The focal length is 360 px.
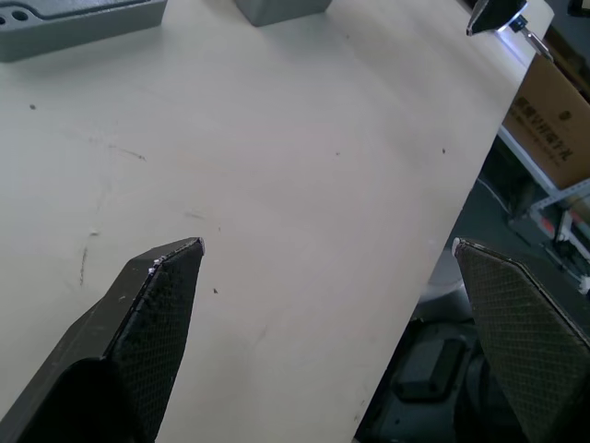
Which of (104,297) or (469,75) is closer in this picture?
(104,297)

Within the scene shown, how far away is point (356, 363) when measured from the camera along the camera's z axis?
0.15 meters

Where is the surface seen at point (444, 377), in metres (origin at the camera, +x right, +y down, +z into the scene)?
(0.119, 0.129, 0.294)

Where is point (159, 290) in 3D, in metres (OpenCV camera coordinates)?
(-0.027, 0.014, 0.071)

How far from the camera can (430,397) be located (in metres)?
0.29

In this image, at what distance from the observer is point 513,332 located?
0.07 metres

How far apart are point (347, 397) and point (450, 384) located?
0.19 metres

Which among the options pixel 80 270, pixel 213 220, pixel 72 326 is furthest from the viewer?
pixel 213 220

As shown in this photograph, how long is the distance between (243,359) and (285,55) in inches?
7.10

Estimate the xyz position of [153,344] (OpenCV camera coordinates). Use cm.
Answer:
(-2.7, 2.4, 6.8)

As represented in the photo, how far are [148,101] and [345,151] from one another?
0.354ft

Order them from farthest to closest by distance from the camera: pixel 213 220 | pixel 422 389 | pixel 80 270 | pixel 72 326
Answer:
1. pixel 422 389
2. pixel 213 220
3. pixel 80 270
4. pixel 72 326

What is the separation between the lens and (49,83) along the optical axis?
0.14m

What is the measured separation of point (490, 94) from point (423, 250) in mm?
232

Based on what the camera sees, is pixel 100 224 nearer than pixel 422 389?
Yes

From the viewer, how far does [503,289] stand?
7.7cm

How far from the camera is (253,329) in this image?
0.13m

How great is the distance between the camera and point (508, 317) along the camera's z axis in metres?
0.07

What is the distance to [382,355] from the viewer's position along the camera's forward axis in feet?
0.52

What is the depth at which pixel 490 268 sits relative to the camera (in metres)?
0.08

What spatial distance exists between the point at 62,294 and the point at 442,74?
329mm

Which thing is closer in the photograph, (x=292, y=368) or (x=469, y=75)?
(x=292, y=368)
